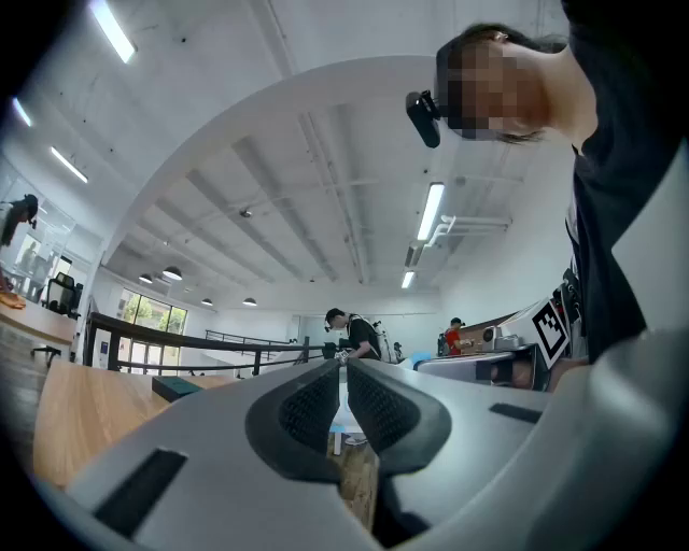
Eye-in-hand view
Please report the distance between the lens and the spot at (x=379, y=270). Roughly is fine. Answer in a sentence.
=> From the lens, the spot at (x=379, y=270) is about 5.9 m away.
Is the separation between the spot at (x=418, y=166) and the camera under 1.3 m? (Y/N)
=> N
distance camera the spot at (x=348, y=260)
Roughly is fine. Answer in a sentence.
=> Seen from the camera, the spot at (x=348, y=260) lies at a depth of 5.6 m.
Quick one: depth of the spot at (x=396, y=196)? Roughly is fine. Answer in a sentence.
=> The distance between the lens and the spot at (x=396, y=196) is 2.8 m.
What is the distance between the camera and the spot at (x=320, y=201)? Roughly is fine. Answer in a sentence.
=> The distance from the camera to the spot at (x=320, y=201) is 3.2 m.
how far away is the spot at (x=275, y=186) from the camera in this shot
Roughly is fine. Answer in a sentence.
=> The spot at (x=275, y=186) sits 2.9 m from the camera.
